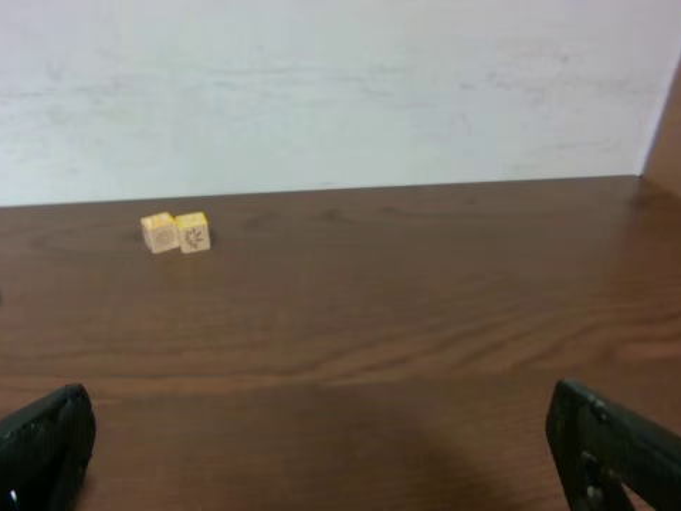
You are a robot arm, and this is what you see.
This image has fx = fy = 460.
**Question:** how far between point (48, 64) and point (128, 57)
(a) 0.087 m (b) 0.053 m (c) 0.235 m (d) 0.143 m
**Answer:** a

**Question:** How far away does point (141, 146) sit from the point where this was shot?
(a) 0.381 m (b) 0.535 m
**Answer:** b

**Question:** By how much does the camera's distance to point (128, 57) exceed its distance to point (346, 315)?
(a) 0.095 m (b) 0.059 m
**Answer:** a

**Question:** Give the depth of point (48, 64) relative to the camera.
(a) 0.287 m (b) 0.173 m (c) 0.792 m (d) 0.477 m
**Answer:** d

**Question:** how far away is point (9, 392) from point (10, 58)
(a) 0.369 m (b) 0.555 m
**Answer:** a

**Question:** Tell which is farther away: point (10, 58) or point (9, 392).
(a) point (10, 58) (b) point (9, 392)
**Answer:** a

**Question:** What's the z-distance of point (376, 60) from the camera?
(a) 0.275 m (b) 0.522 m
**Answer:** b

